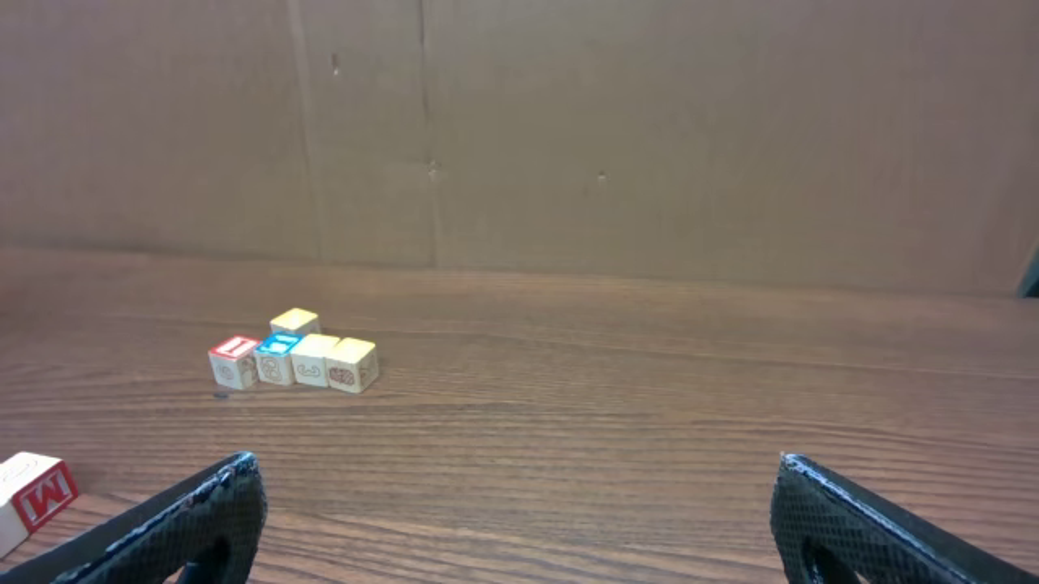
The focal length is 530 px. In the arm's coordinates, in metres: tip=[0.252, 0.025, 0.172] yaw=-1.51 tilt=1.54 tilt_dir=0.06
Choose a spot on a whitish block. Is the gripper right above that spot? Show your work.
Whitish block: at (232, 359)
Spot straight below the gripper: below the picture
Offset right in the picture ≈ -0.222 m
Offset up in the picture ≈ 0.274 m
Picture right, in the arm's axes = (cos(yaw), sin(yaw)) = (cos(-1.51), sin(-1.51)) = (0.061, -0.998)
Picture up, in the arm's axes = (-sin(yaw), cos(yaw)) = (0.998, 0.061)
Move = offset right · picture right + offset up · picture up = -0.222 · (0.061, -0.998) + 0.274 · (0.998, 0.061) = (0.260, 0.238) m
Goal = tip + move = (0.252, 0.025) + (0.260, 0.238) = (0.512, 0.263) m
Distance to move = √(0.260² + 0.238²) = 0.352 m
Lined up (within 0.02 m)? 0.352 ≥ 0.02, so no
